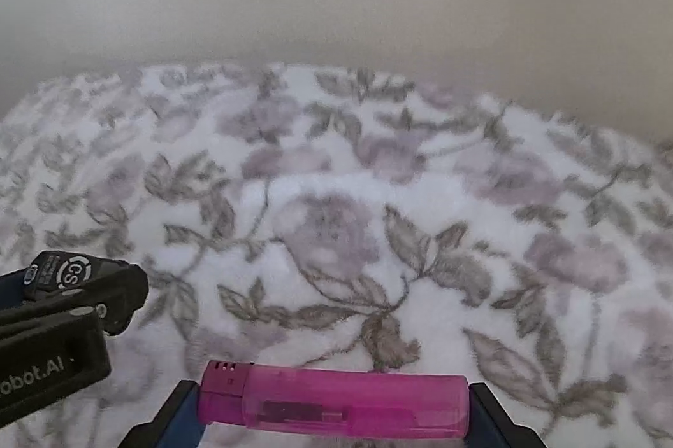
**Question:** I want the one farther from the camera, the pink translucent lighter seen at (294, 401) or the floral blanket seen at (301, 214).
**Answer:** the floral blanket

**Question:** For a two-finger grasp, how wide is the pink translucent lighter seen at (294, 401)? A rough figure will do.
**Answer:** 19 mm

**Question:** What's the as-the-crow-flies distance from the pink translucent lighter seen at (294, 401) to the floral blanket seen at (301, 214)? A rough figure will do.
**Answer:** 154 mm

